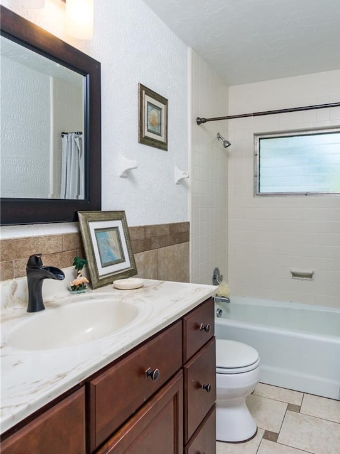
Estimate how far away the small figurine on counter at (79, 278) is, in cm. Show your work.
Edge pixels: (83, 258), (77, 293)
Physical span ≈ 13.6 cm
Span in pixels = √((83 − 77)² + (293 − 258)²) = 36 px
Focal length ≈ 330 px
Depth = focal length × physical span / span in pixels = 330 × 13.6 / 36 = 124.7 cm
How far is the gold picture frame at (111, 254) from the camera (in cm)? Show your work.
Edge pixels: (97, 211), (112, 283)
Physical span ≈ 32.6 cm
Span in pixels = √((112 − 97)² + (283 − 211)²) = 74 px
Depth = focal length × physical span / span in pixels = 330 × 32.6 / 74 = 145.4 cm
